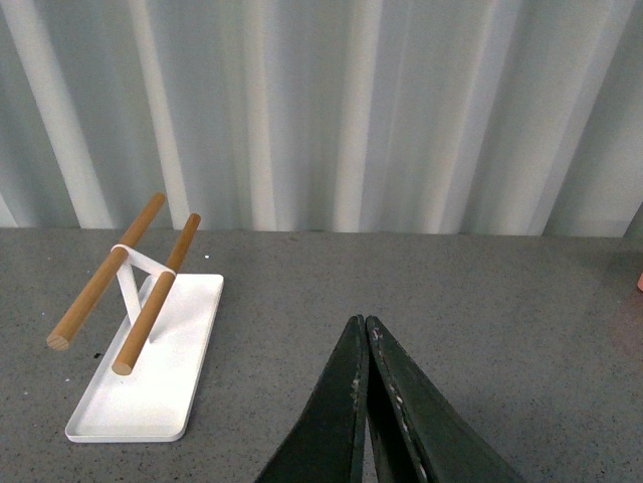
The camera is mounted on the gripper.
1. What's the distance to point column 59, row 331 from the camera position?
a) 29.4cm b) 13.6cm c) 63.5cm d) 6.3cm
a
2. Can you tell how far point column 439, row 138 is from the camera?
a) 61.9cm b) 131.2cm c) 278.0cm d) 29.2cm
a
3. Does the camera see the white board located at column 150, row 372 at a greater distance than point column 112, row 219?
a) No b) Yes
a
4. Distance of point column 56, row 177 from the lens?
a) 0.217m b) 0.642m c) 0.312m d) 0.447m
b
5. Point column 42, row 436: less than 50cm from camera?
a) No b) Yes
b
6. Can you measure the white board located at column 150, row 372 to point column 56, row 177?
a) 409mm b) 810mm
a
